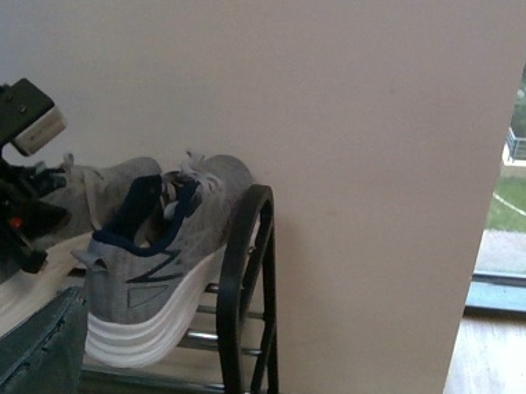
Left/right offset of the sneaker at pixel [152, 260] with respect to the end effector?
Answer:
10 centimetres left
The sneaker at pixel [152, 260]: how far in front of the fingers, along the direction the hand points?
Answer:
Approx. 26 centimetres
